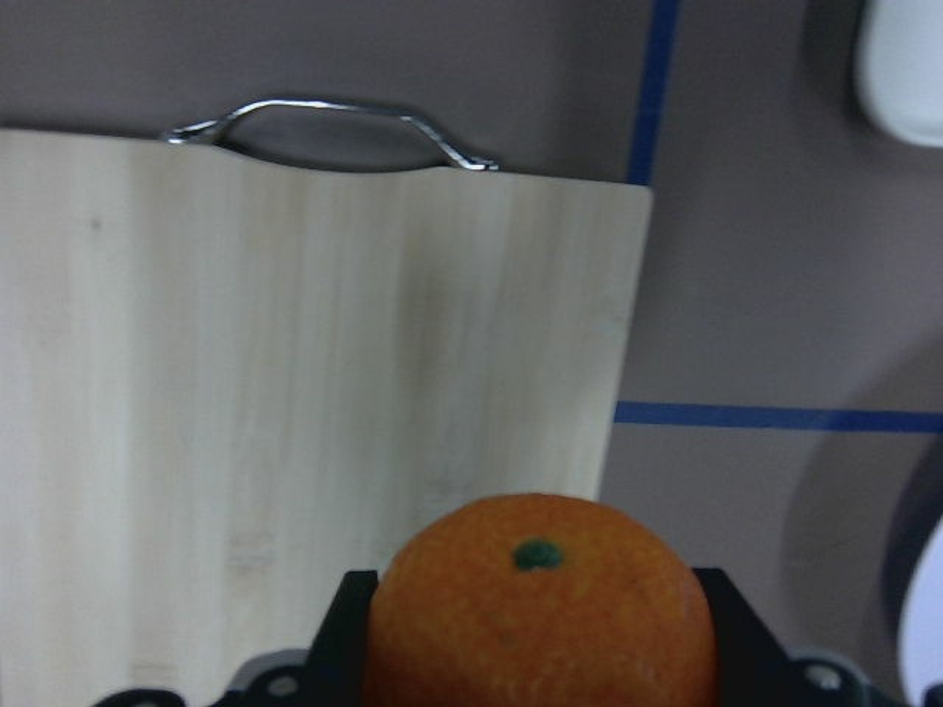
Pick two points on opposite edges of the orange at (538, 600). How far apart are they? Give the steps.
Real size ≈ 6.1 cm
Opposite edges: (373, 600), (705, 600)
Size in the image = 705 - 373 = 332 px
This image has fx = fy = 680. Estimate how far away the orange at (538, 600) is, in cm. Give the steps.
Depth = focal length · real size / size in the image = 680 · 6.1 / 332 = 12.5 cm
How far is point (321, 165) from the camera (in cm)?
25.0
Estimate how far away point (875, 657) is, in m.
0.344
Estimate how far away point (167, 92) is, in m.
0.239
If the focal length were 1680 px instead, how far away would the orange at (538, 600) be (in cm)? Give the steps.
Depth = focal length · real size / size in the image = 1680 · 6.1 / 332 = 30.9 cm
